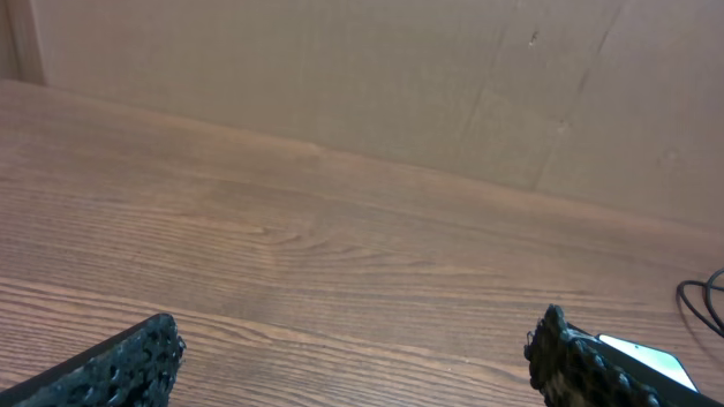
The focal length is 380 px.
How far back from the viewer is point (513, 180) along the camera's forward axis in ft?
2.104

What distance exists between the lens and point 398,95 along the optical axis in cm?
58.1

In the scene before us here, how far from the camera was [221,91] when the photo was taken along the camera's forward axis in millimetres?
589

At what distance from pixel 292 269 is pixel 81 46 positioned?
0.515m

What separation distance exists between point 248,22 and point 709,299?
70.9 centimetres

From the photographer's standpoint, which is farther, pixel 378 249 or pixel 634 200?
pixel 634 200

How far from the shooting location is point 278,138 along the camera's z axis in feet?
1.987

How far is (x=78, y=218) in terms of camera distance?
13.90 inches

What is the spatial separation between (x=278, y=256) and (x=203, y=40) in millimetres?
382

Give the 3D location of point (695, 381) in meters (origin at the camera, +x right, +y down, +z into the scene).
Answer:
(0.306, 0.163, 0.340)

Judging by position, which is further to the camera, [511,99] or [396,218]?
[511,99]

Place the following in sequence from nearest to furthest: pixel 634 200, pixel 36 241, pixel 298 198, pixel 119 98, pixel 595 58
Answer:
pixel 36 241 → pixel 298 198 → pixel 595 58 → pixel 119 98 → pixel 634 200

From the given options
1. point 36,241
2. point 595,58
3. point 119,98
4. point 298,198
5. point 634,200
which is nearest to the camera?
point 36,241

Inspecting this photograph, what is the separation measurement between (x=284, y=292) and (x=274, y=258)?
0.146 ft

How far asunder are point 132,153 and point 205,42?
0.204 metres

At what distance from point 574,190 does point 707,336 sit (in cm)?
29.6

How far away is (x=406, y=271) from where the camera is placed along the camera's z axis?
1.272 ft

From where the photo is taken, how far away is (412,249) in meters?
0.422

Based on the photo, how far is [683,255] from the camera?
55.0 centimetres

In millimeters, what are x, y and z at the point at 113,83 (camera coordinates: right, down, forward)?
(-395, -191, 590)

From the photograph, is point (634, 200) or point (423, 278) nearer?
point (423, 278)

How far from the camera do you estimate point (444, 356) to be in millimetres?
305

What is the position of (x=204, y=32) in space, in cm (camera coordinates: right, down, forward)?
(-23.2, -25.2, 54.9)
